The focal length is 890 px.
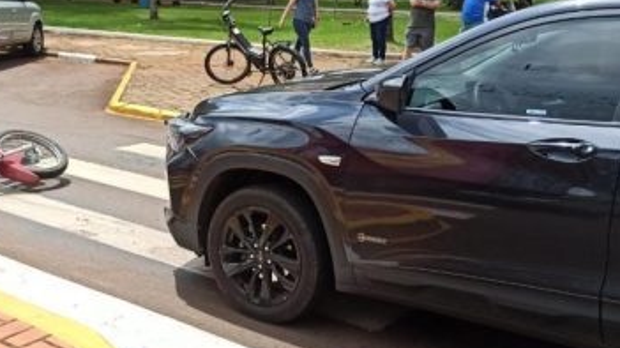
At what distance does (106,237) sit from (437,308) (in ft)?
8.73

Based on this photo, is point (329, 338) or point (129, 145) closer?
point (329, 338)

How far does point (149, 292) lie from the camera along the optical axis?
497cm

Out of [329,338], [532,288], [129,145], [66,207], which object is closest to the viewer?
[532,288]

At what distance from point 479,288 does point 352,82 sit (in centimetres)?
129

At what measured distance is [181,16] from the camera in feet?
92.7

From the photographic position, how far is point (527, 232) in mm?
3717

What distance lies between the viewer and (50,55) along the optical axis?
16.9 metres

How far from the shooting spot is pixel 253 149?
175 inches

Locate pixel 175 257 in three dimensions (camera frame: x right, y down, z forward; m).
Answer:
(-0.84, 0.52, 5.58)

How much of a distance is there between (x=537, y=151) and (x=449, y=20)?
25.6 m

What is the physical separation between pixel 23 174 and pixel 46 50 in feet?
36.6

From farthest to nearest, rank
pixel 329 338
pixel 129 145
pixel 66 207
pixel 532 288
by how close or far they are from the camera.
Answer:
pixel 129 145 > pixel 66 207 > pixel 329 338 > pixel 532 288

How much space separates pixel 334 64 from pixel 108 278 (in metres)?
11.3

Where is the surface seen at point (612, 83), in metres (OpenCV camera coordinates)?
(1.20, -0.37, 3.73)

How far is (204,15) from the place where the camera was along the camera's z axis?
29.6 metres

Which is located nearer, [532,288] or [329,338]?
[532,288]

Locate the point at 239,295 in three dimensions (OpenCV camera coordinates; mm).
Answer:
(-371, 636, 4683)

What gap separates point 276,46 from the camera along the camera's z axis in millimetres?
13685

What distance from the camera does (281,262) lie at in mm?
4503

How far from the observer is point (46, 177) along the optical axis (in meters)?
7.20

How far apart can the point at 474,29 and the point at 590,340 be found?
4.69 feet

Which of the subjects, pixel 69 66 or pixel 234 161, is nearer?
pixel 234 161
